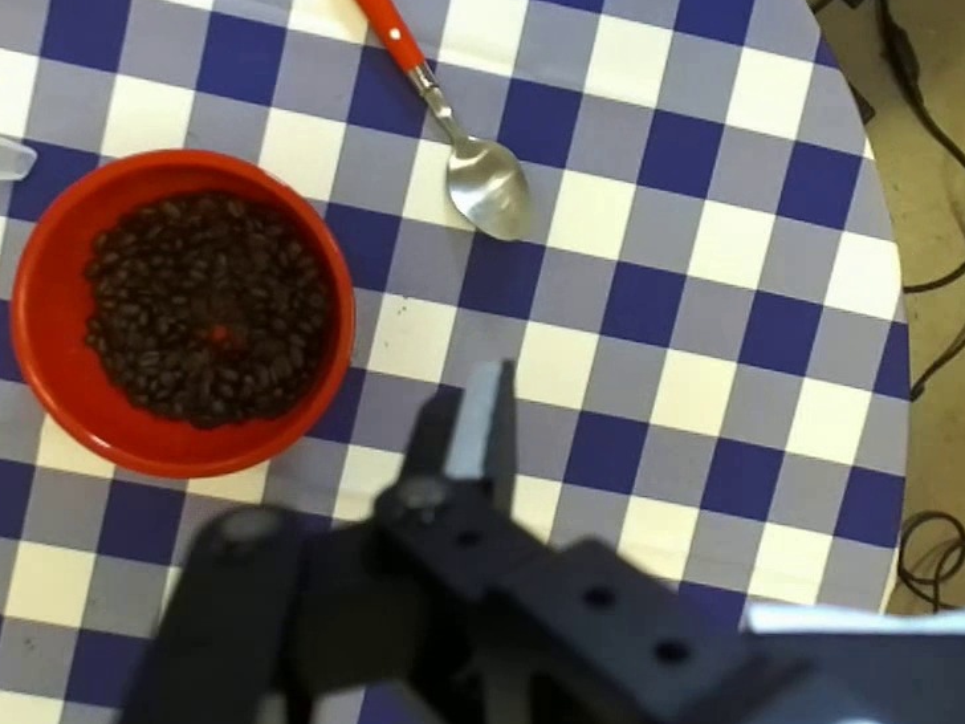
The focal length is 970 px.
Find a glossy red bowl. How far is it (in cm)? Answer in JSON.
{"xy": [47, 321], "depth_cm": 47.7}
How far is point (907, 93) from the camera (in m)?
1.35
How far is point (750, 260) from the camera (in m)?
0.55
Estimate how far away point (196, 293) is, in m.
0.51
